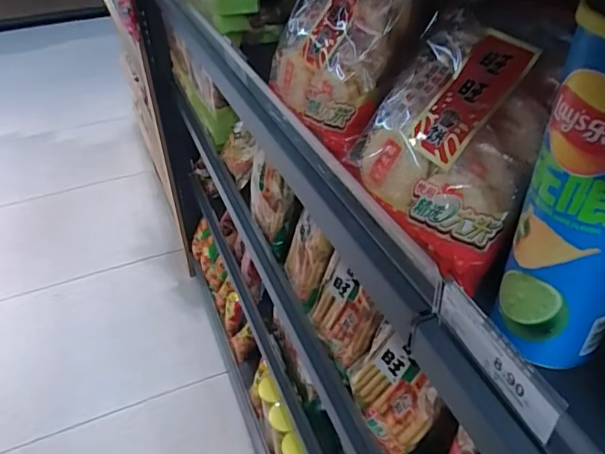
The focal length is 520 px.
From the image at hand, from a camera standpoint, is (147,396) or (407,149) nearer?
(407,149)

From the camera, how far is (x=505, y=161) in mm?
353

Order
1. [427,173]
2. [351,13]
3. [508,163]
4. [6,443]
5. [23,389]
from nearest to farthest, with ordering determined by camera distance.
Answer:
[508,163] → [427,173] → [351,13] → [6,443] → [23,389]

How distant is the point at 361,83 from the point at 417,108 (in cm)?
7.4

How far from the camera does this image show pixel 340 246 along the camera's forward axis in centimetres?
64.4

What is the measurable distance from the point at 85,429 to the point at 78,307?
1.558 feet

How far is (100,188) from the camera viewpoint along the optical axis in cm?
218.9

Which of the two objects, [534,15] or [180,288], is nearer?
[534,15]

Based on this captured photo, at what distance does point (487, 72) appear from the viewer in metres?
0.377

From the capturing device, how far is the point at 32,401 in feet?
4.988

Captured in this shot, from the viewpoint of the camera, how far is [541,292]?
30.0cm

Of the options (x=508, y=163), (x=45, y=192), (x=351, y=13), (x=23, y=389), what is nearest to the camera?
(x=508, y=163)

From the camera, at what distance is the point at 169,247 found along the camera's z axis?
1.809 metres

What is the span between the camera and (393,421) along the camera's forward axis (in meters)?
0.560

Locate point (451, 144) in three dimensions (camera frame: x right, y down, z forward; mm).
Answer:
(108, -59, 377)

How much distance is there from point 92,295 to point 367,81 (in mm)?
1562

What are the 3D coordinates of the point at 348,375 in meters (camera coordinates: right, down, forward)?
(0.055, 0.177, 0.628)

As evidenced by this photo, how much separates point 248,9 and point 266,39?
0.063 meters

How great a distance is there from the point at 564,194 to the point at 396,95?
20.0 cm

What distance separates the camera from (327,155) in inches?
19.69

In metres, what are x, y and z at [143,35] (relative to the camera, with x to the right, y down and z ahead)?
(-0.377, -0.455, 1.237)

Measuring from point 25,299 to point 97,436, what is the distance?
0.571 meters

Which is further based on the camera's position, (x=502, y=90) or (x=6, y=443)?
(x=6, y=443)
